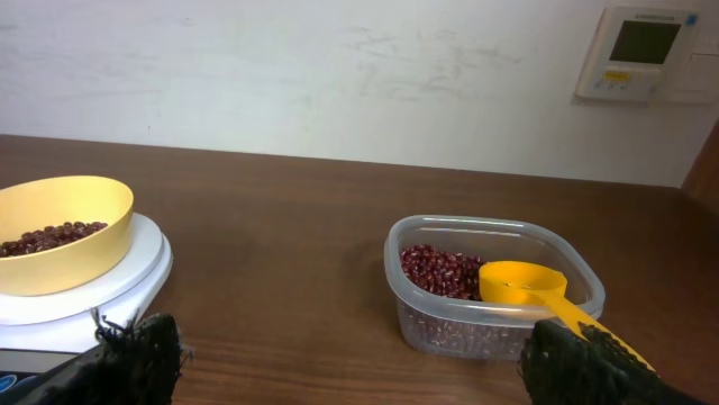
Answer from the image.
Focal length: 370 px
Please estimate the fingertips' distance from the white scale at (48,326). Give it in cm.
28.6cm.
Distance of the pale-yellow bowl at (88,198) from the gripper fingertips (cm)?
34.6cm.
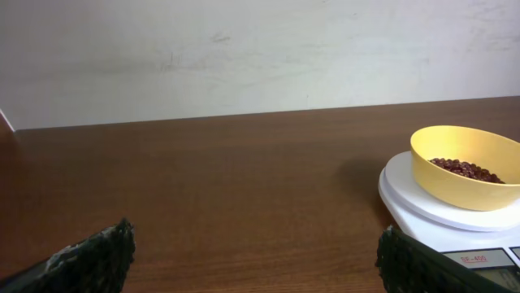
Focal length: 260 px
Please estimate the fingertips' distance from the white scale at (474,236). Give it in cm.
28.0cm.
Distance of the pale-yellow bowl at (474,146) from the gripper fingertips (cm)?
35.6cm.
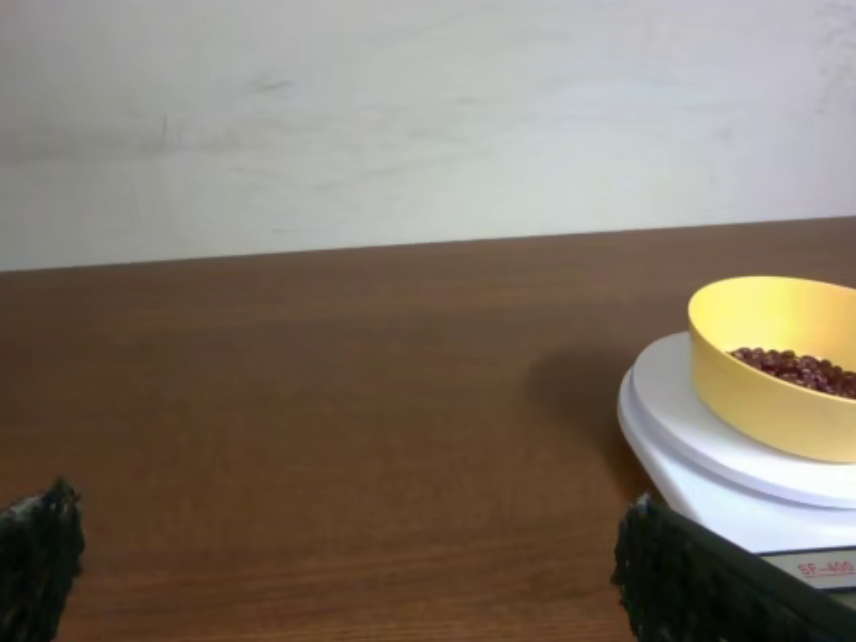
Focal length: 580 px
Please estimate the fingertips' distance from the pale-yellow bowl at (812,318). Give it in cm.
35.4cm.
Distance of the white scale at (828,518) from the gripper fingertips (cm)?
28.1cm.
